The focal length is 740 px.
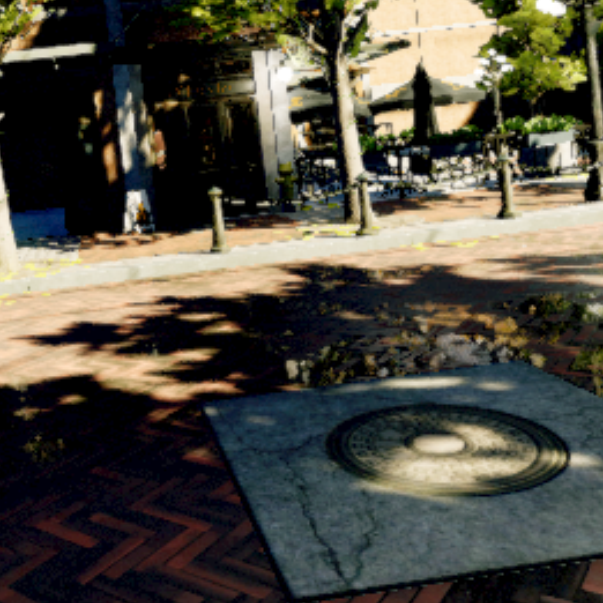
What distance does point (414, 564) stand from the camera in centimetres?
300

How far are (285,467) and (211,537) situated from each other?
668 millimetres

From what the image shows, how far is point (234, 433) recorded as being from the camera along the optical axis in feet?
13.9

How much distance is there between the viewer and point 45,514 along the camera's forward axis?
3408mm

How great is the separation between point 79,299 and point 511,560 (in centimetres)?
622

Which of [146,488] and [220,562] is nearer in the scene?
[220,562]

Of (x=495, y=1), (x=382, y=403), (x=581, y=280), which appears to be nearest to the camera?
(x=382, y=403)

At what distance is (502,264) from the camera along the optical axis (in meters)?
8.51

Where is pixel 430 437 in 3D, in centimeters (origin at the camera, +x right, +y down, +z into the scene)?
(58, 64, 410)

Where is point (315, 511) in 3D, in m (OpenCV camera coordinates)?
(0.01, 0.85, 3.38)

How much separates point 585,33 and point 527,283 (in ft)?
19.4

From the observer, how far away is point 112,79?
13.3 metres

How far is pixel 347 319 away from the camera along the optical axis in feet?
21.6

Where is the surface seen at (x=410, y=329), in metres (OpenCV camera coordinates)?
(0.77, 0.16, 6.19)

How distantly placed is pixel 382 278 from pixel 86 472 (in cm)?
493

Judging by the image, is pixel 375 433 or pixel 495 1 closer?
pixel 375 433

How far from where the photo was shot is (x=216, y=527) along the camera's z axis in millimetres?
3287

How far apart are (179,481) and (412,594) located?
4.19ft

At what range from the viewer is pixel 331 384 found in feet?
16.4

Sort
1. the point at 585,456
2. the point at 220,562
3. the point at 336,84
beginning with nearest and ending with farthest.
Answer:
1. the point at 220,562
2. the point at 585,456
3. the point at 336,84

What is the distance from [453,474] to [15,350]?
4.04 metres

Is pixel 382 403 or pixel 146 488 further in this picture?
pixel 382 403

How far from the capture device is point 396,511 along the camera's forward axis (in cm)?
337
